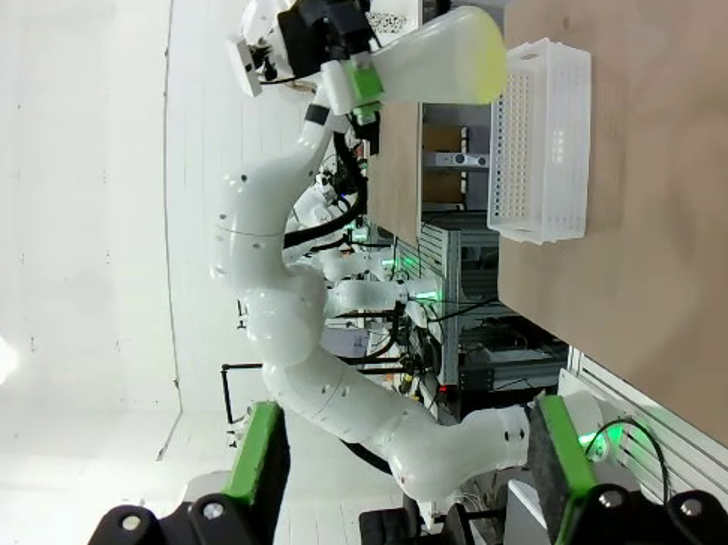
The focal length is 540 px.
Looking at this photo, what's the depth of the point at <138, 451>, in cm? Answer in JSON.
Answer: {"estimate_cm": 428.5}
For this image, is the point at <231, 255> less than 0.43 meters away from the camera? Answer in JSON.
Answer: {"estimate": false}
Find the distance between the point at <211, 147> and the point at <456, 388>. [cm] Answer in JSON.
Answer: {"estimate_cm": 360.8}
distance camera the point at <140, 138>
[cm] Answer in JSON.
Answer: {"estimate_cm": 463.1}
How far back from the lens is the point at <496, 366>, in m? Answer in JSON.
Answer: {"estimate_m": 2.101}
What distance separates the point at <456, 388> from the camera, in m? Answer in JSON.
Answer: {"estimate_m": 2.013}
